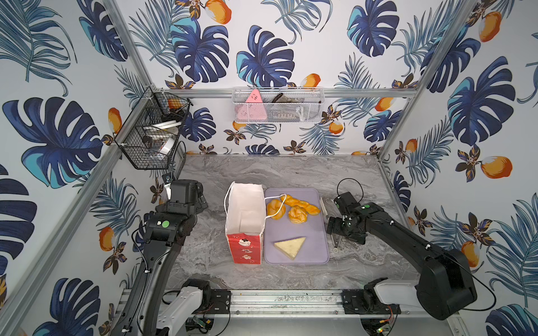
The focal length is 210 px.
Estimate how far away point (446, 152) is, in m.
0.802
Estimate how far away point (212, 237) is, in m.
0.920
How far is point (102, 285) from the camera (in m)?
0.669
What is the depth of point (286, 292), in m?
0.787
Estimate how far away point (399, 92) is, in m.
0.959
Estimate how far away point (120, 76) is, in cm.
77.6
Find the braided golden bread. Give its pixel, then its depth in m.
(297, 214), 0.944 m
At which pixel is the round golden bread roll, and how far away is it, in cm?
(276, 210), 97.3 cm
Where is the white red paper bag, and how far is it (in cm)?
(245, 207), 91.5 cm
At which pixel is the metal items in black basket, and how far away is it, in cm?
(160, 137), 83.9 cm
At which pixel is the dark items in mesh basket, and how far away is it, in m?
(299, 115), 0.928 m
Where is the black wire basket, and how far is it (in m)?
(149, 137), 0.828 m
